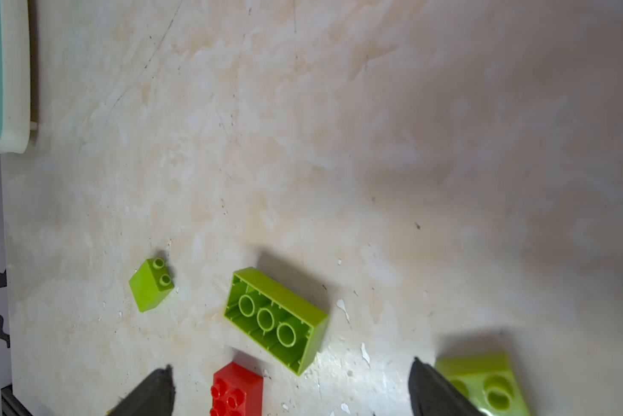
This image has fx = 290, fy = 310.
the lime green brick at x=151, y=283 less than 270 mm from the end effector fingertips Yes.
How far is the narrow lime-green brick at x=284, y=323 from my fingertips? Roughly is fine. Tell me briefly. Distance is 76 mm.
